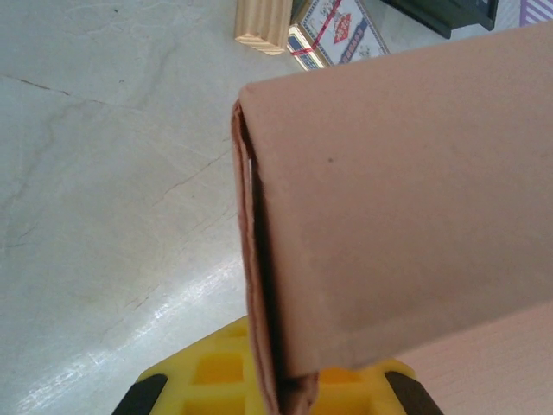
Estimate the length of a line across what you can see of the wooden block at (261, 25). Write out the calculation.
Actual size ≈ 3.2 cm
Endpoints: (235, 23), (289, 28)
Size in pixels = √((289 − 235)² + (28 − 23)²) = 54 px
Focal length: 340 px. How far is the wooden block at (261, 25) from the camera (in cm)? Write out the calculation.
Distance = focal length × actual size ÷ size in pixels = 340 × 3.2 ÷ 54 = 20.1 cm
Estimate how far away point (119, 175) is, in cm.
16.6
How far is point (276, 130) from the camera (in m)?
0.061
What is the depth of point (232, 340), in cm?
7.6
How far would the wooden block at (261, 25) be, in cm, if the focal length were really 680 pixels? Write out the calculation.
Distance = focal length × actual size ÷ size in pixels = 680 × 3.2 ÷ 54 = 40.3 cm
